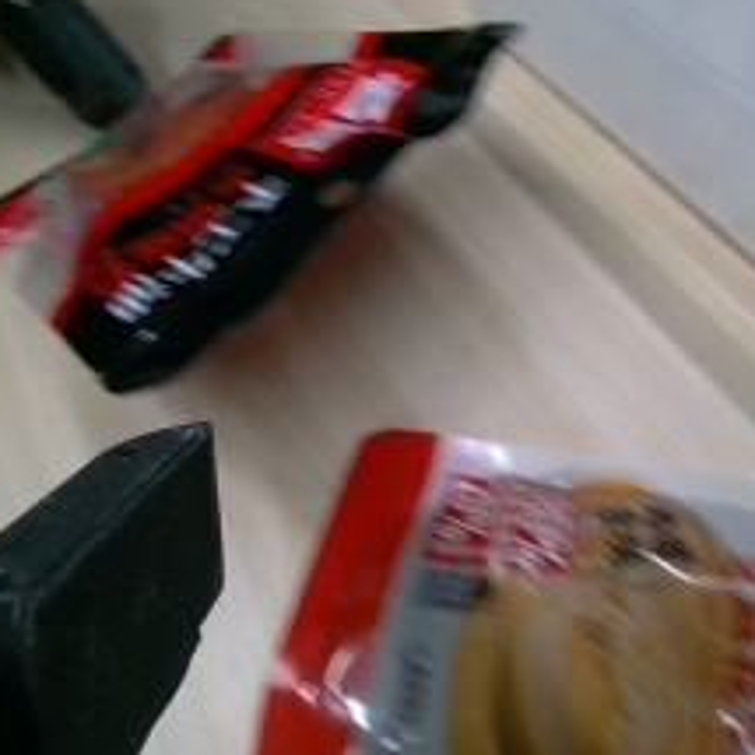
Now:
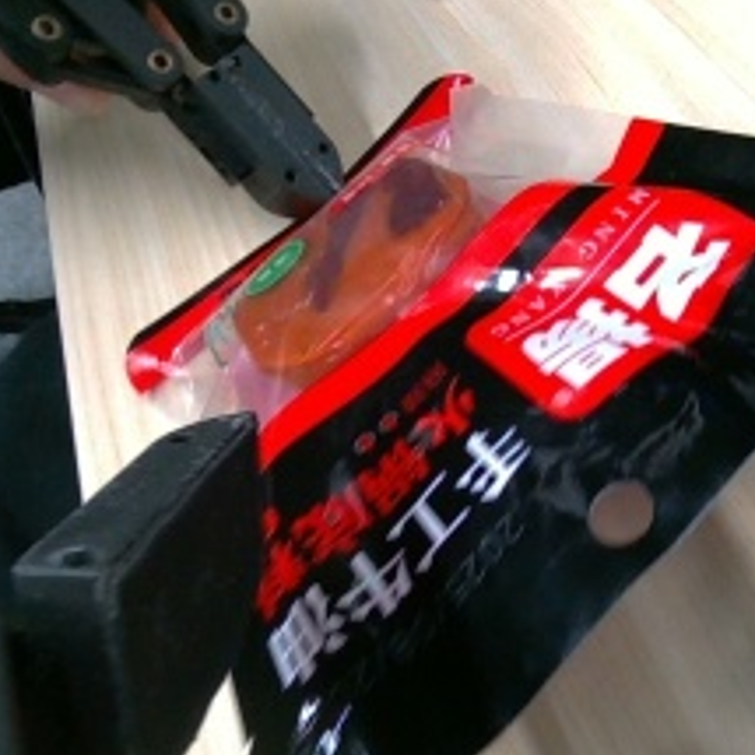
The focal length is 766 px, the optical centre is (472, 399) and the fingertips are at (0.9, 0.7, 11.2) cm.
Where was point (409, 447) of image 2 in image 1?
[204, 202]
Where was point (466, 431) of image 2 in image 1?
[249, 186]
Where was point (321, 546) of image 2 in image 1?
[142, 255]
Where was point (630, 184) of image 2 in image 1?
[350, 60]
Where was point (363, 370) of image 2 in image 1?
[173, 175]
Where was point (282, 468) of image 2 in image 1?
[114, 231]
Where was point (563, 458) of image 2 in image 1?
[313, 183]
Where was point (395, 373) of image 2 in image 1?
[195, 171]
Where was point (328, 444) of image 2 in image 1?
[146, 213]
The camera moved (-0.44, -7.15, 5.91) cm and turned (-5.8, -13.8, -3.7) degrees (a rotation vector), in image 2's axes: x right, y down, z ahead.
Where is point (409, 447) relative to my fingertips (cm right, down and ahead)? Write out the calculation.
In image 1: (204, 202)
Lens distortion: small
With the camera's turn undone = (204, 202) rotated by (5.8, 13.8, 3.7) degrees = (409, 118)
Disparity in y = 118 - 447 = -329 px
Pixels from centre = 118 - 399 = -281 px
Depth = (focal length · move down - pixels from centre · move ahead) / disparity = (766 · (-7.15) - (-281) · 5.91) / (-329) = (-5476.9 - (-1660.71)) / (-329) = -3816.19 / (-329) = 11.6 cm
Right of the camera = (x - centre x) · depth / focal length = (409 - 472) · 11.6 / 766 = -1.0 cm
Down from the camera = (y - centre y) · depth / focal length = (447 - 399) · 11.6 / 766 = 0.7 cm
Offset = (right, down, depth) - fingertips = (-1.0, 0.7, 11.6) - (0.9, 0.7, 11.2) = (-1.9, 0.0, 0.4) cm
Would closing now pinch that exact spot? yes
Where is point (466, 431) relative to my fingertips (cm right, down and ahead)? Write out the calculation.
In image 1: (249, 186)
Lens distortion: small
With the camera's turn undone = (249, 186) rotated by (5.8, 13.8, 3.7) degrees = (452, 101)
Disparity in y = 101 - 431 = -330 px
Pixels from centre = 101 - 399 = -298 px
Depth = (focal length · move down - pixels from centre · move ahead) / disparity = (766 · (-7.15) - (-298) · 5.91) / (-330) = (-5476.9 - (-1761.18)) / (-330) = -3715.72 / (-330) = 11.3 cm
Right of the camera = (x - centre x) · depth / focal length = (466 - 472) · 11.3 / 766 = -0.1 cm
Down from the camera = (y - centre y) · depth / focal length = (431 - 399) · 11.3 / 766 = 0.5 cm
Offset = (right, down, depth) - fingertips = (-0.1, 0.5, 11.3) - (0.9, 0.7, 11.2) = (-1.0, -0.2, 0.1) cm
Would closing now pinch that exact spot? yes
